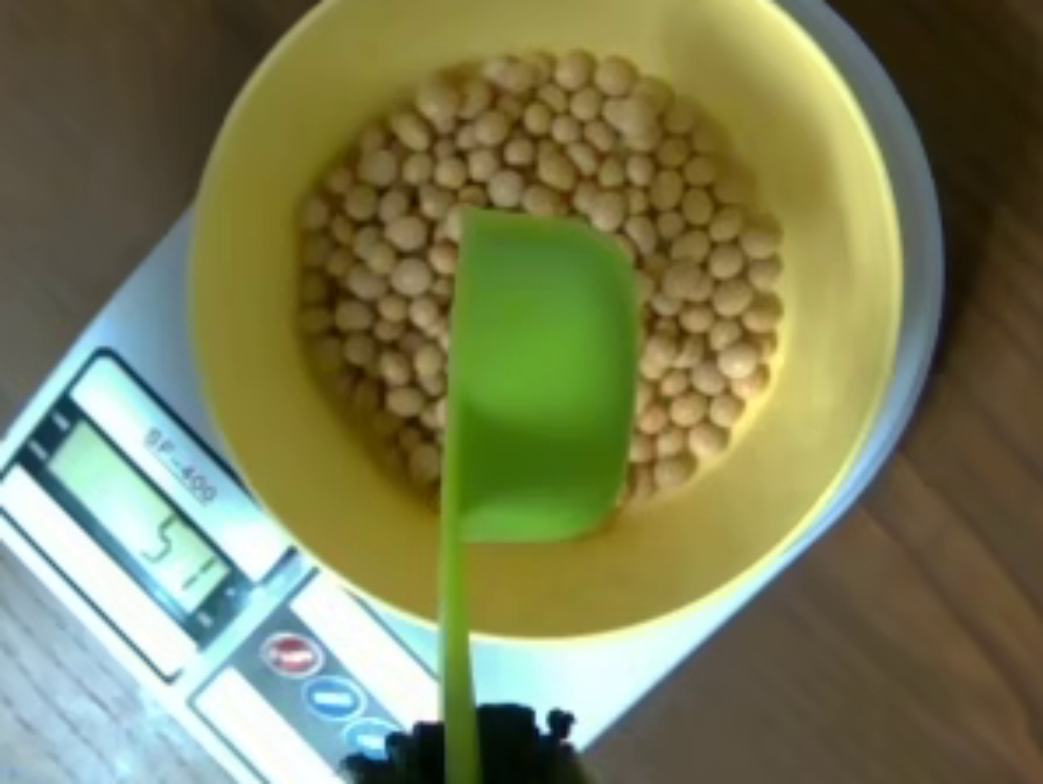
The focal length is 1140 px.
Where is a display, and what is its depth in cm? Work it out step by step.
Position in the image: (124, 502)
Edges: (63, 446), (209, 592)
Size in pixels = √((209 − 63)² + (592 − 446)²) = 206 px
True size ≈ 5.1 cm
Distance from the camera = focal length × true size / size in pixels = 1140 × 5.1 / 206 = 28.2 cm
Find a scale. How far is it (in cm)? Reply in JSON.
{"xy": [281, 670], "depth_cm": 27.6}
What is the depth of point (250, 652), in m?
0.28
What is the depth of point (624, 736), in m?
0.28
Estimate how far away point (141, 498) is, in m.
0.28
